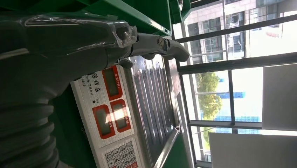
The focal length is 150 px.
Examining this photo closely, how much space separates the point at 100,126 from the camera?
0.27 meters

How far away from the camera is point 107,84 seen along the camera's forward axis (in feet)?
0.91

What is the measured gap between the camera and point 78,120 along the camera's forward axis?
278 mm

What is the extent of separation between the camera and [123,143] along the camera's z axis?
0.30 m

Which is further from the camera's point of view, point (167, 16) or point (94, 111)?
point (167, 16)

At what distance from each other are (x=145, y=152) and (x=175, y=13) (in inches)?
20.48

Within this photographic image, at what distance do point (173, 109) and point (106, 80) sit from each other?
0.987ft

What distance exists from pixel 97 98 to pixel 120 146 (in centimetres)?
10.6

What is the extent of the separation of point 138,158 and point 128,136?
6.0cm

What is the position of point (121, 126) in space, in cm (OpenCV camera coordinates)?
(-5.2, 7.9, 29.4)

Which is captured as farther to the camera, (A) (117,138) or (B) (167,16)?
(B) (167,16)

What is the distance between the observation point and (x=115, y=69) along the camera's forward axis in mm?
283

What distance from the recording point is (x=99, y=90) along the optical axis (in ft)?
0.88

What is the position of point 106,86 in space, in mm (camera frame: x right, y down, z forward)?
(-76, 2, 276)

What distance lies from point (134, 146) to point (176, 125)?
0.796 ft

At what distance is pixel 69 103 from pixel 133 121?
4.93 inches

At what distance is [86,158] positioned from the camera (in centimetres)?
28.3

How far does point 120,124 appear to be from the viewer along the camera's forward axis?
29.2 centimetres

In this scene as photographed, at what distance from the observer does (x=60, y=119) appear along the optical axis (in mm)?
258

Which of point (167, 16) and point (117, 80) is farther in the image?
point (167, 16)

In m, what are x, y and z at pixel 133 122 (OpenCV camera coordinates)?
(-0.029, 0.076, 0.309)
